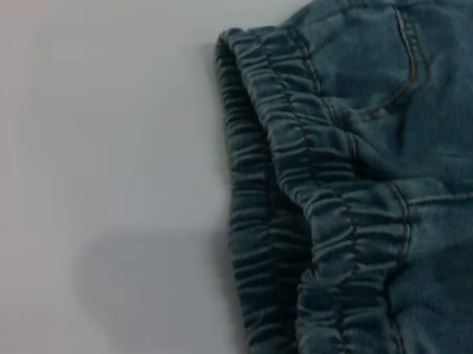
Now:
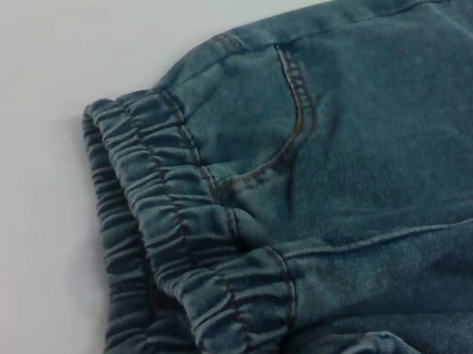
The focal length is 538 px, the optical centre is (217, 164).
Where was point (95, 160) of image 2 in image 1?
[225, 79]
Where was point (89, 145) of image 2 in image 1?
[221, 67]
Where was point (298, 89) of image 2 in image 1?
[412, 46]
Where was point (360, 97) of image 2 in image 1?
[471, 62]
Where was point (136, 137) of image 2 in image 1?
[266, 63]
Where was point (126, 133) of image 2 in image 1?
[257, 57]
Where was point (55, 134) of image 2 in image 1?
[191, 52]
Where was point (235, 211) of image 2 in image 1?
[353, 135]
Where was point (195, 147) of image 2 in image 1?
[317, 79]
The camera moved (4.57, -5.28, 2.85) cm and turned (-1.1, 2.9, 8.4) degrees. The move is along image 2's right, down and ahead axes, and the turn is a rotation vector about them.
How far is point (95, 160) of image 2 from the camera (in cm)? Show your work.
Same point in image 1: (225, 79)
Lens distortion: small
With the camera's turn undone = (225, 79) rotated by (1.1, -2.9, -8.4) degrees = (185, 70)
Shift in x = 185 - 95 = 90 px
Pixels from centre = 185 - 217 = -32 px
Depth = (focal length × move right - pixels from centre × move ahead) / shift = (538 × 4.57 - (-32) × 2.85) / 90 = (2458.66 - (-91.2)) / 90 = 2549.86 / 90 = 28.3 cm
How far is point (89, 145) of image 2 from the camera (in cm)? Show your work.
Same point in image 1: (221, 67)
Lens distortion: small
With the camera's turn undone = (221, 67) rotated by (1.1, -2.9, -8.4) degrees = (179, 59)
Shift in x = 179 - 89 = 90 px
Pixels from centre = 179 - 217 = -38 px
Depth = (focal length × move right - pixels from centre × move ahead) / shift = (538 × 4.57 - (-38) × 2.85) / 90 = (2458.66 - (-108.3)) / 90 = 2566.96 / 90 = 28.5 cm
